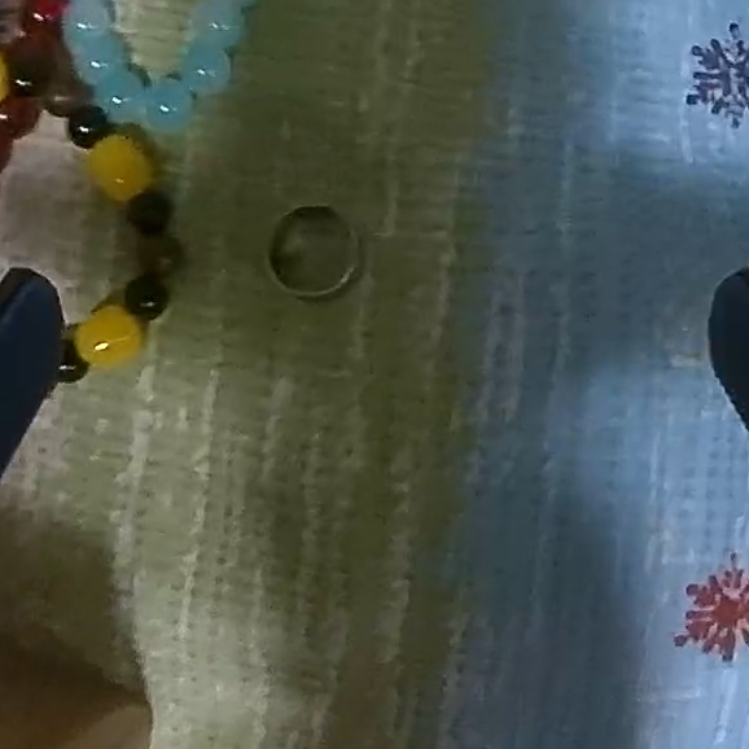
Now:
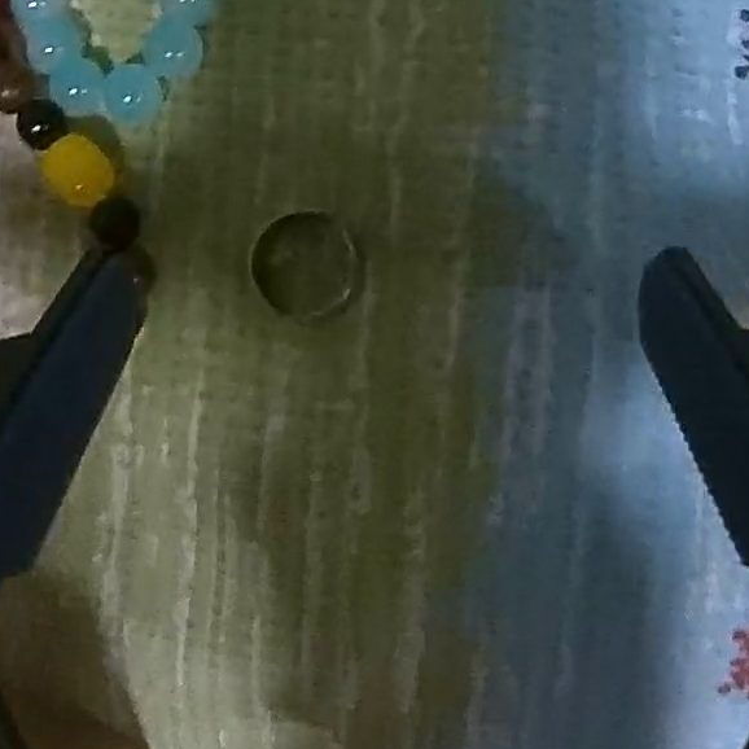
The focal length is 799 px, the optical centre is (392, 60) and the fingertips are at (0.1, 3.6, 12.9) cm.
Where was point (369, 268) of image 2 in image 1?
[368, 256]
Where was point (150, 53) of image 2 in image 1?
[184, 71]
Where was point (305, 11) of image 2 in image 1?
[318, 40]
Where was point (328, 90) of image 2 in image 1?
[337, 107]
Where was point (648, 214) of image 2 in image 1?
[610, 218]
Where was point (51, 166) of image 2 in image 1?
[94, 163]
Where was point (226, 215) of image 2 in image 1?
[245, 210]
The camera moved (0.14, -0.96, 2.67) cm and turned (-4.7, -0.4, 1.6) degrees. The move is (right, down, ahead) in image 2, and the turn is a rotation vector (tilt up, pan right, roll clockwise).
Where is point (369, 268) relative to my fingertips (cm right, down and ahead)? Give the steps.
In image 1: (368, 256)
Lens distortion: small
With the camera's turn undone = (368, 256) rotated by (4.7, 0.4, -1.6) degrees = (378, 188)
Disparity in y = 188 - 268 = -80 px
Pixels from centre = 188 - 60 = 128 px
Depth = (focal length * move down - pixels from centre * move ahead) / disparity = (799 * (-0.96) - 128 * 2.67) / (-80) = (-767.04 - 341.76) / (-80) = -1108.8 / (-80) = 13.9 cm
Right of the camera = (x - centre x) * depth / focal length = (369 - 392) * 13.9 / 799 = -0.4 cm
Down from the camera = (y - centre y) * depth / focal length = (268 - 60) * 13.9 / 799 = 3.6 cm
Offset = (right, down, depth) - fingertips = (-0.4, 3.6, 13.9) - (0.1, 3.6, 12.9) = (-0.5, 0.0, 1.0) cm
Would the fingertips close on that exact spot? maybe
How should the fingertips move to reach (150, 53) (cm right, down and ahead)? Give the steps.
In image 1: (184, 71)
Lens distortion: small
With the camera's turn undone = (184, 71) rotated by (4.7, 0.4, -1.6) degrees = (189, 11)
Disparity in y = 11 - 53 = -42 px
Pixels from centre = 11 - 60 = -49 px
Depth = (focal length * move down - pixels from centre * move ahead) / disparity = (799 * (-0.96) - (-49) * 2.67) / (-42) = (-767.04 - (-130.83)) / (-42) = -636.21 / (-42) = 15.1 cm
Right of the camera = (x - centre x) * depth / focal length = (150 - 392) * 15.1 / 799 = -4.6 cm
Down from the camera = (y - centre y) * depth / focal length = (53 - 60) * 15.1 / 799 = -0.1 cm
Offset = (right, down, depth) - fingertips = (-4.6, -0.1, 15.1) - (0.1, 3.6, 12.9) = (-4.7, -3.7, 2.2) cm
Would the fingertips close on that exact spot? no
